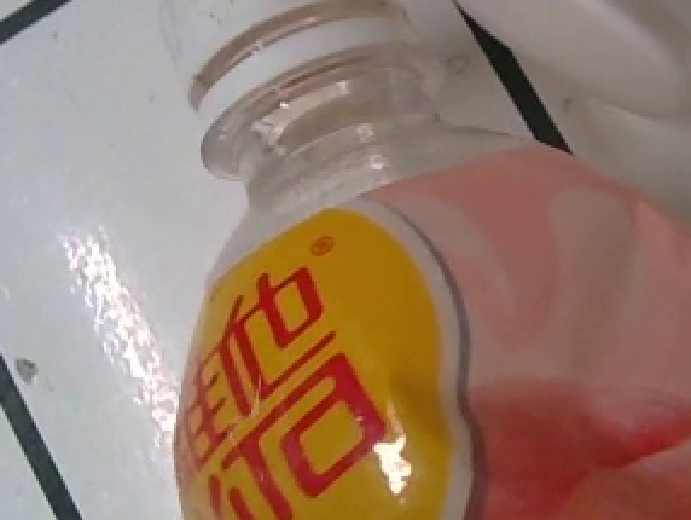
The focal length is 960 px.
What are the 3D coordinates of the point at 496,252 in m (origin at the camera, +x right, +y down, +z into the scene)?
(0.015, -0.001, 0.092)

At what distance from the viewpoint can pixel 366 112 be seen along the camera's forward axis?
115 millimetres

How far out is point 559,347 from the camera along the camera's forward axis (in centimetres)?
8.8

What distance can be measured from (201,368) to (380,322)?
24 millimetres

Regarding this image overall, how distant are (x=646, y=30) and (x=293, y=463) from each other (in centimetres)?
6.6

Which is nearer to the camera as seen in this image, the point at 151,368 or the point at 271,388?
the point at 271,388

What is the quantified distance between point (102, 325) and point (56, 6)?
0.056m

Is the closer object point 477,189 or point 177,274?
point 477,189

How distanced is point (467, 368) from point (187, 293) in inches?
3.44

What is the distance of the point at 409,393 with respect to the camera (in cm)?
8.4

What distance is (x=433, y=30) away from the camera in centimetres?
15.8

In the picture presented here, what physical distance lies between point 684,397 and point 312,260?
0.039 meters

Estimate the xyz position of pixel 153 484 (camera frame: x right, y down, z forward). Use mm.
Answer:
(-31, 37, 162)

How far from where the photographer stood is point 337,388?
0.087m

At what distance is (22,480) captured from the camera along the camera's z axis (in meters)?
0.169

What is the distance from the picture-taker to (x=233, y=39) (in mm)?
116

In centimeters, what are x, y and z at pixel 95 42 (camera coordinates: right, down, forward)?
(-4.2, -3.7, 17.4)

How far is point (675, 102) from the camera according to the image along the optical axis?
0.396ft

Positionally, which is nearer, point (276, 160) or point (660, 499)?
point (660, 499)

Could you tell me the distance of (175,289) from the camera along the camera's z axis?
0.541ft

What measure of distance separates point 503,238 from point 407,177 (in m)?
0.013

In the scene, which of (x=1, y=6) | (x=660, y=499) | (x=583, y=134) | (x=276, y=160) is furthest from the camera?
(x=1, y=6)

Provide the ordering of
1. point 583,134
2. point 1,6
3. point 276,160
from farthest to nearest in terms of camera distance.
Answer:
point 1,6
point 583,134
point 276,160
